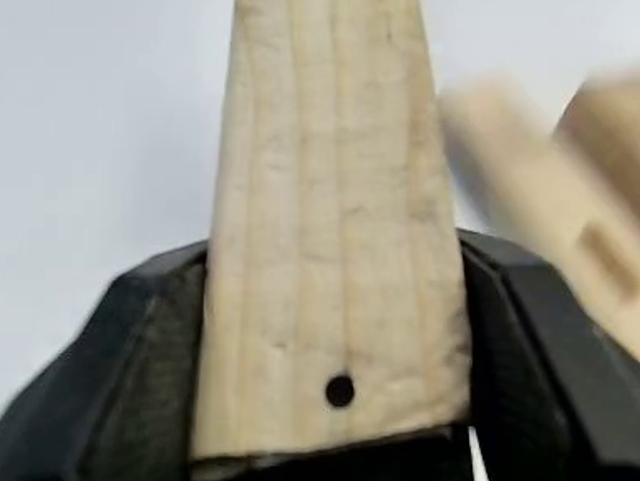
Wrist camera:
Input: Estimate depth: point (208, 359). [centimeters]
Output: Approximately 7.6 centimeters
Input: How far does the camera sit from point (264, 199), in centimeters?
Output: Approximately 8.6 centimeters
Input: So how far away from us is point (413, 425) in this picture, in centimeters?
Output: Approximately 7.1 centimeters
Input: How far into the scene is point (340, 362), counting from the camera, in centimeters?
Output: Approximately 7.4 centimeters
Input: Find which of point (254, 355) and point (368, 24) lies farther from the camera.
Output: Point (368, 24)
Input: Calculate the distance from point (413, 425) to point (264, 199). [centimeters]
Output: Approximately 4.3 centimeters
